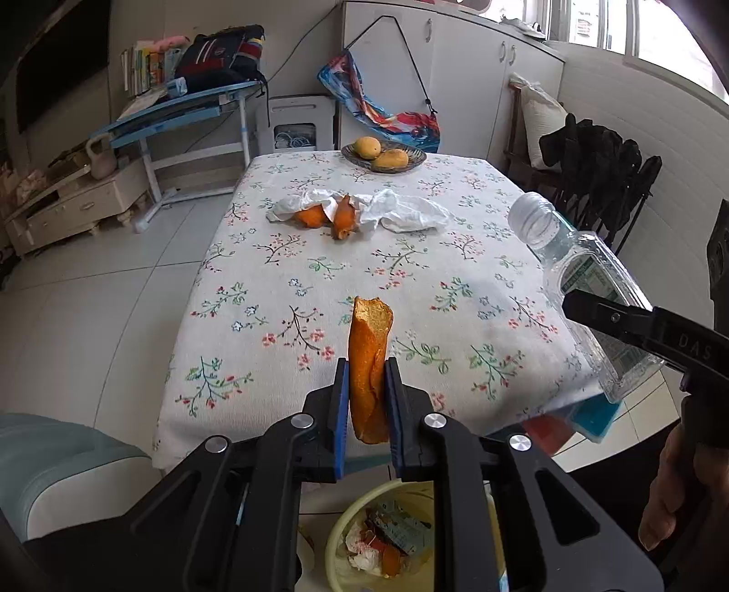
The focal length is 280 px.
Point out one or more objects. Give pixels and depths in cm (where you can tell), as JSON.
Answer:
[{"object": "bin", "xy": [346, 538]}, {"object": "peel", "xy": [370, 364], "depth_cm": 11.2}]

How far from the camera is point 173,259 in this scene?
0.91m

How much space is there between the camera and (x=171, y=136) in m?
1.08

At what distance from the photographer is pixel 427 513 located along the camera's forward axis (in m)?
0.38

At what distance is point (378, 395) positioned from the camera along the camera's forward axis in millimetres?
105

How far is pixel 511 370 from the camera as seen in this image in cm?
18.3

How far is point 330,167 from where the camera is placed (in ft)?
1.41

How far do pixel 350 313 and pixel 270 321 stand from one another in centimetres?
6.2

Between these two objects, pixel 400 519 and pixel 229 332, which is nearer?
pixel 229 332

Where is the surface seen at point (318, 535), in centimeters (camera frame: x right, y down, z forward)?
(-8.3, 44.9, 37.9)

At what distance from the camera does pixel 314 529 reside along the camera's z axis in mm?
387

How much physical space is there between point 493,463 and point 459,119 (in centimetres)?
147.1

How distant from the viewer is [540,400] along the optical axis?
184mm

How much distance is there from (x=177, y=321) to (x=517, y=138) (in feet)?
5.62

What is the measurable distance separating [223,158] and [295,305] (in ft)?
4.87

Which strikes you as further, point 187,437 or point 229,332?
point 229,332

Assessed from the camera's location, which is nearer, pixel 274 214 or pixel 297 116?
pixel 274 214

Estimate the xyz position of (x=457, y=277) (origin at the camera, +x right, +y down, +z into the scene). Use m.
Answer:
(0.090, -0.017, 0.257)
